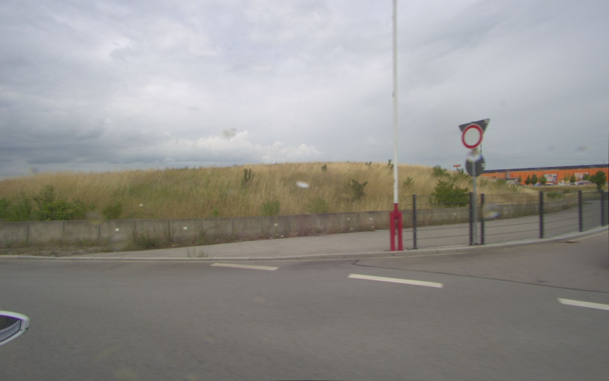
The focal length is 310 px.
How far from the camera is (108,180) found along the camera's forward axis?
610 inches

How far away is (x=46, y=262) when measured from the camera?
7306 millimetres

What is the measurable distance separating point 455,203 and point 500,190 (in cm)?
2073

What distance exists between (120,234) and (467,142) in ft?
34.1

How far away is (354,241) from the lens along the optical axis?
9.28m

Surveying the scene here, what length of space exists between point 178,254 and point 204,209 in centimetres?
618

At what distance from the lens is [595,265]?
6058 mm

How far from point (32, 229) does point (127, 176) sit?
7.95 m

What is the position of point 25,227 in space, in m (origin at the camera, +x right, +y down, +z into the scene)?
(-8.56, 0.93, 9.53)

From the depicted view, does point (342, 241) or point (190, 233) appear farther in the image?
point (190, 233)

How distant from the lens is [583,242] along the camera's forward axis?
856cm

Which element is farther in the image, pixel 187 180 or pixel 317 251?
pixel 187 180

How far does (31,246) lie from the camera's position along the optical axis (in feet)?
28.9

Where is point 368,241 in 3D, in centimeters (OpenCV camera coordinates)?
(189, 129, 933)

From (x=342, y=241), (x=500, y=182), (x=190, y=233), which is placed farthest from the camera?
(x=500, y=182)

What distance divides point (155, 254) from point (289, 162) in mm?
19608

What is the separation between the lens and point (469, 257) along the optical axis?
7.02 metres

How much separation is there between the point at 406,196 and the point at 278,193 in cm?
900

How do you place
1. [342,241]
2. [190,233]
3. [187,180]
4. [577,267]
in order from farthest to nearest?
1. [187,180]
2. [190,233]
3. [342,241]
4. [577,267]

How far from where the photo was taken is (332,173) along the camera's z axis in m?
21.0

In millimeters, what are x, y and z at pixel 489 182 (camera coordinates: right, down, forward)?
(20689, -1461, 34796)

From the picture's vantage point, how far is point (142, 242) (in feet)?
29.2

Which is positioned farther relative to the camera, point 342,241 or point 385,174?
point 385,174
